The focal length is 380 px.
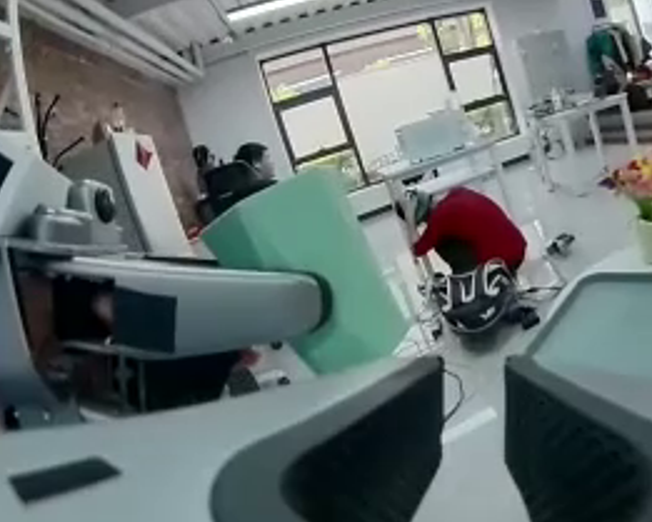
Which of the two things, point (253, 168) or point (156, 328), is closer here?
point (156, 328)

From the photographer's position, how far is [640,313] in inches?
15.92

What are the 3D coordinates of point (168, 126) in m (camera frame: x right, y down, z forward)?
(-1.881, -1.450, 4.337)

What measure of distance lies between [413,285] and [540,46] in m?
3.981

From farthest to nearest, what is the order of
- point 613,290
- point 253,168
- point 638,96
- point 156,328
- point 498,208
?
point 638,96, point 253,168, point 498,208, point 613,290, point 156,328

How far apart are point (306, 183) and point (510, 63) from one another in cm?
516.9

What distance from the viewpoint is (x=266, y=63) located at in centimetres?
440.1

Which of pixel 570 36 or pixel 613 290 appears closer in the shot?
pixel 613 290

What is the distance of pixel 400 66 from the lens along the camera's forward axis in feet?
13.987

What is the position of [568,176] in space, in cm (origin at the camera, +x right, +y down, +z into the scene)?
(234.4, -77.5, 311.9)

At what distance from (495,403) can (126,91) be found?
3979mm

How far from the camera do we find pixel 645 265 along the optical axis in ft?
1.571

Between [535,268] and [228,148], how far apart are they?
3959 millimetres

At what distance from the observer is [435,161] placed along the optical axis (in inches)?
87.31

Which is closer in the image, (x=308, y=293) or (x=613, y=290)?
(x=308, y=293)

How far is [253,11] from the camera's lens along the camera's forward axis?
3.046 metres

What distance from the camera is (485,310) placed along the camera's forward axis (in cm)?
144.4

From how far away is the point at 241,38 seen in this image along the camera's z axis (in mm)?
4331

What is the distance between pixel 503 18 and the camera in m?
3.870

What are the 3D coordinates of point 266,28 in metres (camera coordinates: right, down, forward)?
(-0.901, -2.754, 4.259)

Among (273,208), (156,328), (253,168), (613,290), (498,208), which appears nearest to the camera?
(156,328)

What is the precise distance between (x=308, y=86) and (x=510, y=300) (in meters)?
3.846

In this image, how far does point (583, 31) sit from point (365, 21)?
3.146m
